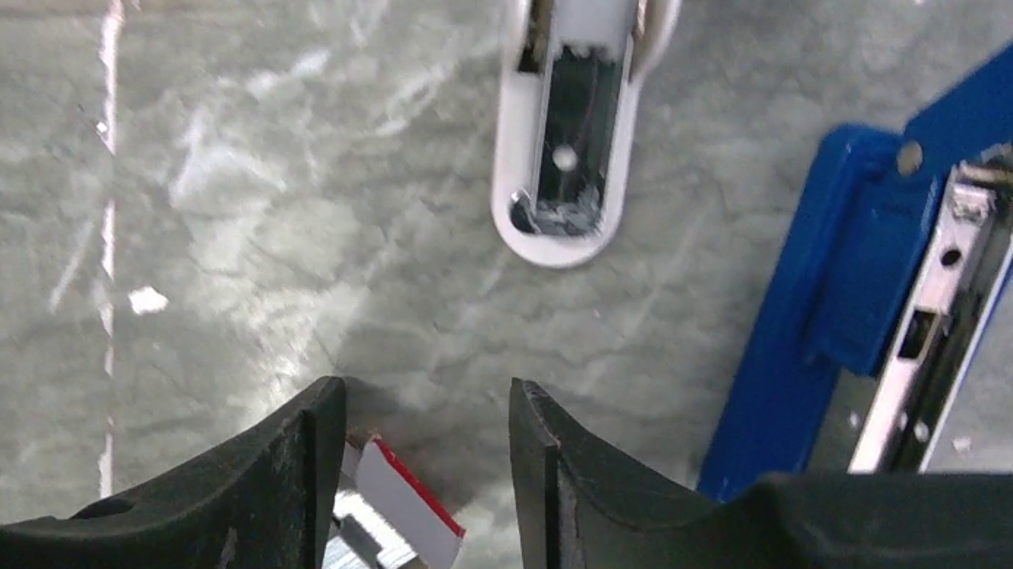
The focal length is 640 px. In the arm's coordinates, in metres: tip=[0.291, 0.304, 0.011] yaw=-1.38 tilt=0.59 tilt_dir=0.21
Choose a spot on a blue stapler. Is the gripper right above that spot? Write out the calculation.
Blue stapler: pixel (920, 195)
Spot straight below the gripper: (427, 388)
Gap right in the image ≈ 0.091 m
Gap up in the image ≈ 0.049 m
Image right, in the arm's axes = (cos(yaw), sin(yaw)) = (cos(-1.38), sin(-1.38)) = (0.190, -0.982)
Image up, in the arm's axes = (-sin(yaw), cos(yaw)) = (0.982, 0.190)
Move = gap right × image right + gap up × image up = 0.091 × (0.190, -0.982) + 0.049 × (0.982, 0.190) = (0.065, -0.080) m
Target = tip + move = (0.291, 0.304) + (0.065, -0.080) = (0.356, 0.224) m
Length of the move = √(0.065² + (-0.080)²) = 0.103 m
Lined up (within 0.02 m)? 0.103 ≥ 0.02, so no
